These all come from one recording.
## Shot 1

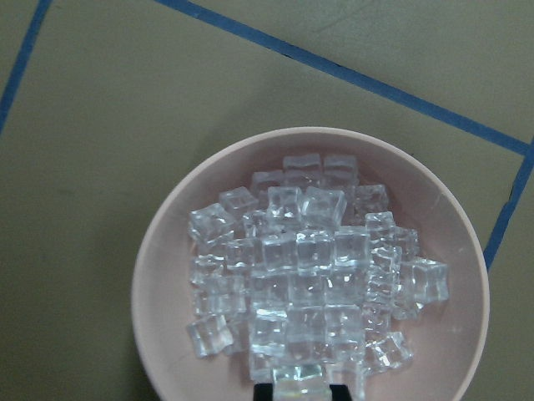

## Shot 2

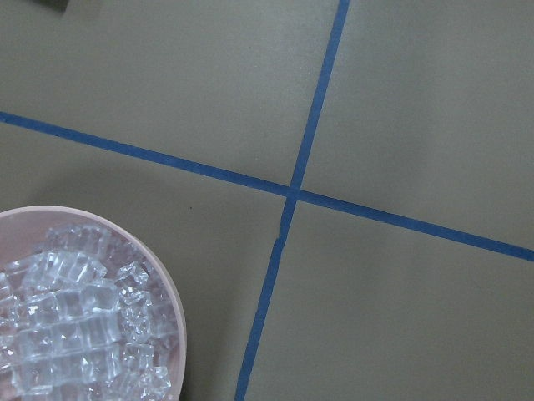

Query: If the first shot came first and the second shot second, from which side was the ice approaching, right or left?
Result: right
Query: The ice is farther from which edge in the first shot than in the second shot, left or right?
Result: left
